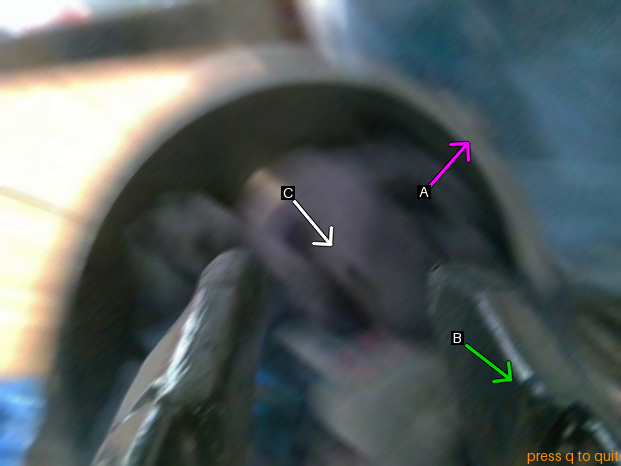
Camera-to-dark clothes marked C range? 20.0 cm.
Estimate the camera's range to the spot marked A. 19.7 cm.
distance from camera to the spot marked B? 6.2 cm.
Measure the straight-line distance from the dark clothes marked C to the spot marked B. 14.1 cm.
